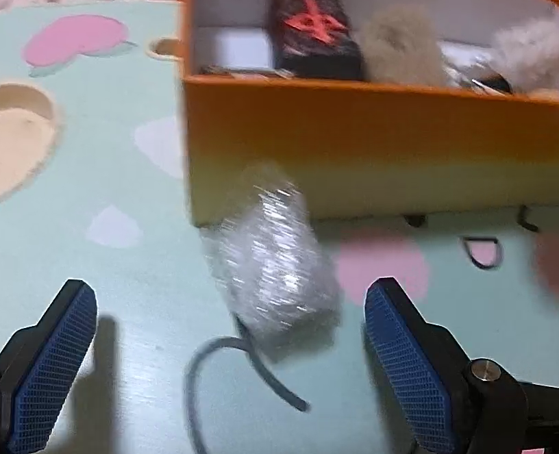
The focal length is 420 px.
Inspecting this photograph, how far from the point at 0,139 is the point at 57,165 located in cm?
4.0

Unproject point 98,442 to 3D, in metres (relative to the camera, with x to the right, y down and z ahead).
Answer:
(-0.051, 0.066, 0.106)

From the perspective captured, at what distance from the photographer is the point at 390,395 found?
0.13 meters

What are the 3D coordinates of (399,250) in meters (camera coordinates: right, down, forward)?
(0.045, 0.010, 0.156)

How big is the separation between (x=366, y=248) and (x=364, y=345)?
37mm

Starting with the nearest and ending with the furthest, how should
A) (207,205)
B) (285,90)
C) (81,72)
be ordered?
(285,90), (207,205), (81,72)

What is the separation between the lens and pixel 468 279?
15.2 cm

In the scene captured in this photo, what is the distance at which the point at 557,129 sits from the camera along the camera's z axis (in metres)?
0.13

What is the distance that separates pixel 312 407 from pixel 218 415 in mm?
28

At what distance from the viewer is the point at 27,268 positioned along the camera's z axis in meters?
0.13

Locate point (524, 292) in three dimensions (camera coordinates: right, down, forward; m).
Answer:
(0.100, 0.029, 0.151)

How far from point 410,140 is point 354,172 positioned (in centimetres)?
2.1

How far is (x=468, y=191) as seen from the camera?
0.16 metres

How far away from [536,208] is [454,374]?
0.14 meters

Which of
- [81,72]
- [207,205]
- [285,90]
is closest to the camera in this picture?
[285,90]

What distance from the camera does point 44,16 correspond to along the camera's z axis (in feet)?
0.71

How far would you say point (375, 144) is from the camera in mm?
129

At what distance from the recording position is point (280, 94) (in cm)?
10.8

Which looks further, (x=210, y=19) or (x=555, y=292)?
(x=210, y=19)

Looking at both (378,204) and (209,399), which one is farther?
(378,204)

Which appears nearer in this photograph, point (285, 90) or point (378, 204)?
point (285, 90)

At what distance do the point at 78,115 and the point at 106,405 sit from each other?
0.13m

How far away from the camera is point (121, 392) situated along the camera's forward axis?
4.57 inches
